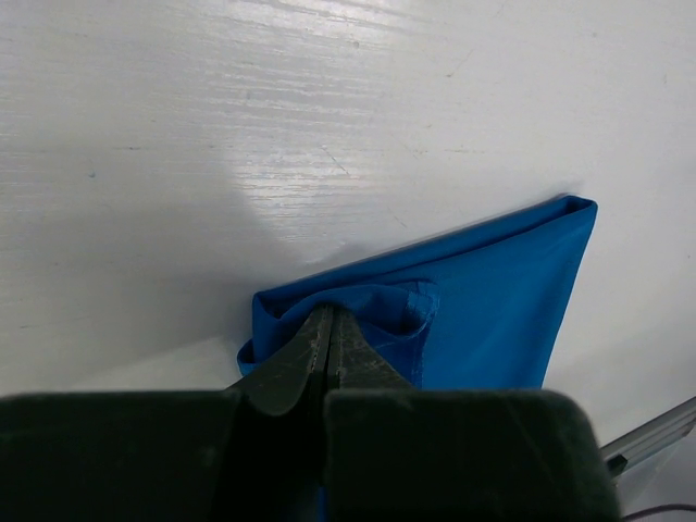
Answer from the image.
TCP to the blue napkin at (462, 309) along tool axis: 2.7 cm
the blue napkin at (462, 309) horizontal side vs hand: right
